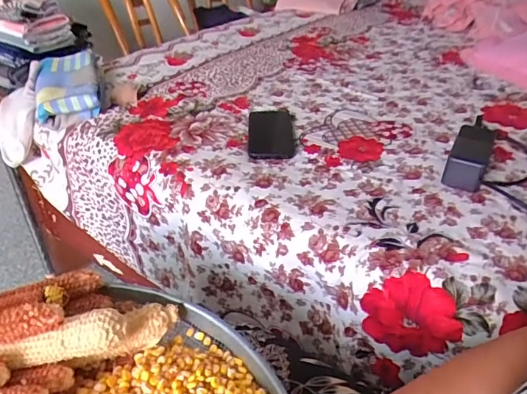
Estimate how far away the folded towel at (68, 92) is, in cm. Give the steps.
Edge pixels: (54, 57), (54, 127)
Actual span ≈ 14.4 cm
Span in pixels = 127 − 57 = 70 px
Focal length ≈ 420 px
Distance from the camera = focal length × actual span ÷ span in pixels = 420 × 14.4 ÷ 70 = 86.4 cm
